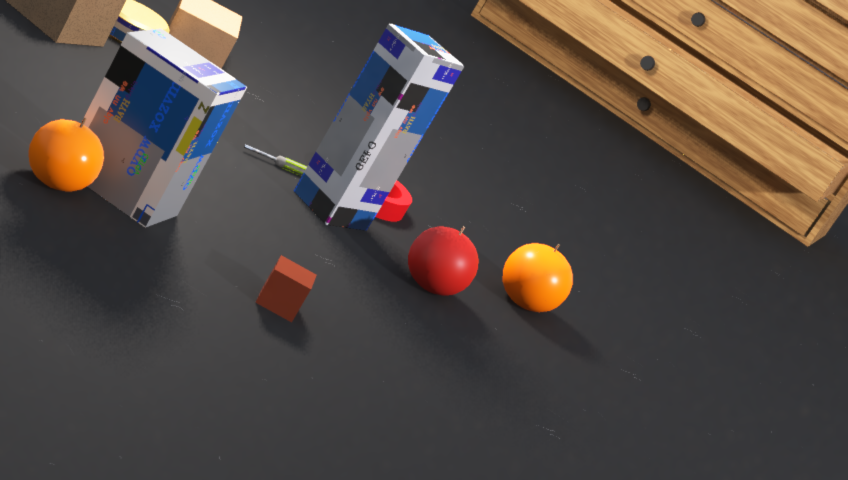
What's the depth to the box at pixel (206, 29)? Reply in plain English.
Roughly 1.98 metres from the viewpoint.

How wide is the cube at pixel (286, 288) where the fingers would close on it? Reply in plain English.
About 0.04 metres across.

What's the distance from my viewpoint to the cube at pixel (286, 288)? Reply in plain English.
1.47 metres, roughly.

